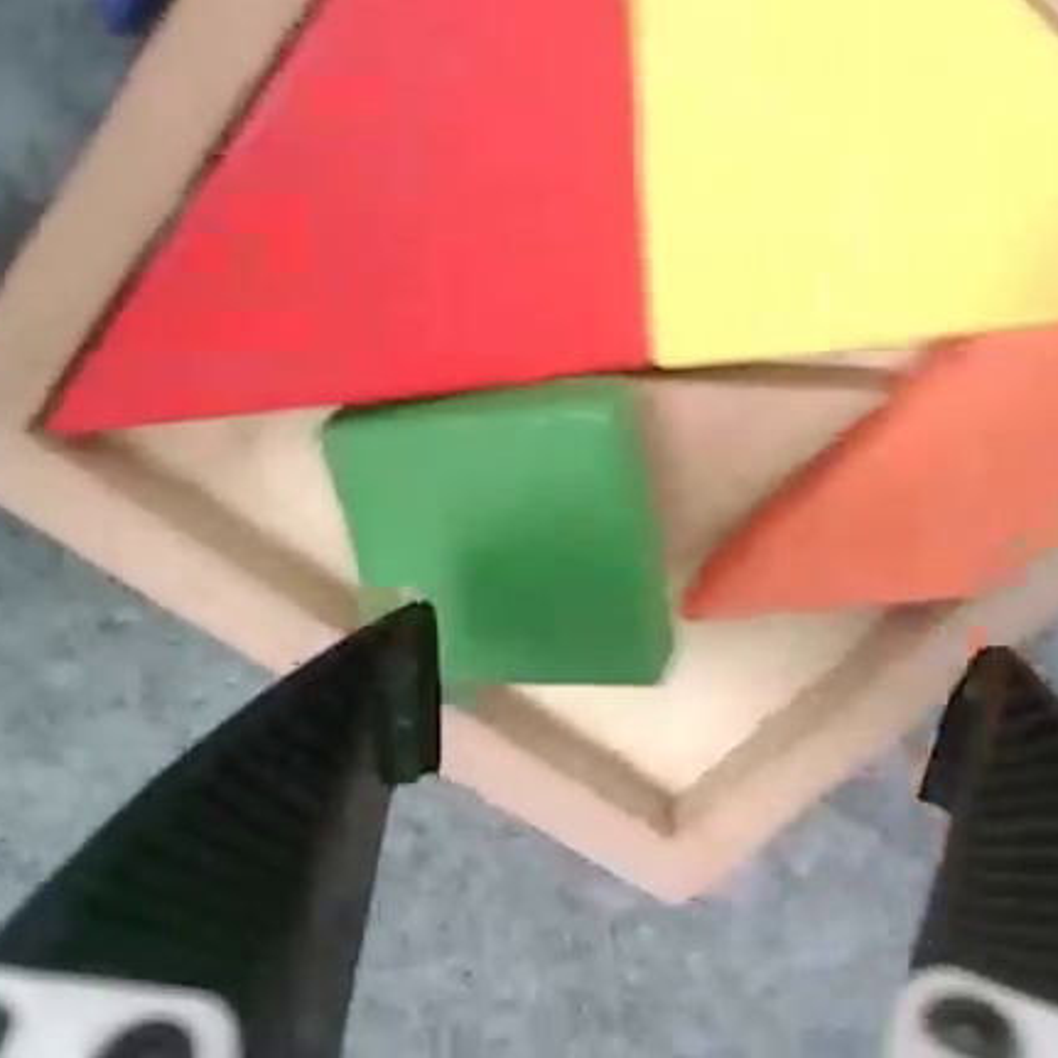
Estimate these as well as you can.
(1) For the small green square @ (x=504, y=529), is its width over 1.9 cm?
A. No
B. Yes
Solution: B
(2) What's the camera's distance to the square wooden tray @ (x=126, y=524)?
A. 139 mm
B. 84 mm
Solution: A
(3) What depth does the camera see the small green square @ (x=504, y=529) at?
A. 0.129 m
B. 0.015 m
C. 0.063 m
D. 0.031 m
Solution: A
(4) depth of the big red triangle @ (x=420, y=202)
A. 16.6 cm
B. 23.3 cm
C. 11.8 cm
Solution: C
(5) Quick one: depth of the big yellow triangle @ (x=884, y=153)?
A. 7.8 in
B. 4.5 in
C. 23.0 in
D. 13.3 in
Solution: B
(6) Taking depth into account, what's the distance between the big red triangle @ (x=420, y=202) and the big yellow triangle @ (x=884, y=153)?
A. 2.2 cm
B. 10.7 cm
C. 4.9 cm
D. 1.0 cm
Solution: C
